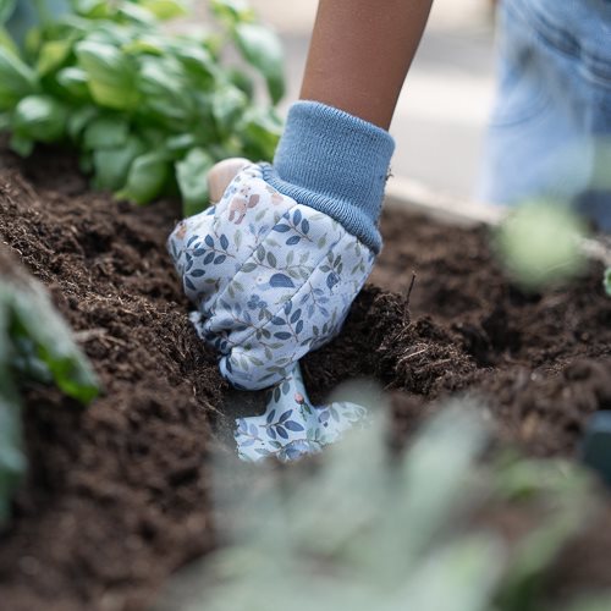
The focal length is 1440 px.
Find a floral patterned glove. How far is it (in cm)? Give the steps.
Location: (286, 246)
Edge pixels: (223, 373), (352, 116)
Span in pixels = √((352 − 223)² + (373 − 116)²) = 288 px
Real span ≈ 14.7 cm
Distance from the camera = focal length × real span ÷ span in pixels = 1440 × 14.7 ÷ 288 = 73.5 cm
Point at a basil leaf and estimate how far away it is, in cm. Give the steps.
Location: (263, 55)
Edge pixels: (246, 23), (282, 94)
Span in pixels = √((282 − 246)² + (94 − 23)²) = 80 px
Real span ≈ 5.7 cm
Distance from the camera = focal length × real span ÷ span in pixels = 1440 × 5.7 ÷ 80 = 102.6 cm
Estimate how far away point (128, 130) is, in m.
0.99
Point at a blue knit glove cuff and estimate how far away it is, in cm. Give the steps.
Location: (334, 166)
Edge pixels: (290, 109), (380, 247)
Span in pixels = √((380 − 290)² + (247 − 109)²) = 165 px
Real span ≈ 8.6 cm
Distance from the camera = focal length × real span ÷ span in pixels = 1440 × 8.6 ÷ 165 = 75.1 cm
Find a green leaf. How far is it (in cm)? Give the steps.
Location: (53, 343)
Edge pixels: (18, 292), (91, 400)
Span in pixels = √((91 − 18)² + (400 − 292)²) = 130 px
Real span ≈ 5.3 cm
Distance from the camera = focal length × real span ÷ span in pixels = 1440 × 5.3 ÷ 130 = 58.7 cm
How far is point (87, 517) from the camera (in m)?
0.58
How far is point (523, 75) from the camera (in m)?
1.12
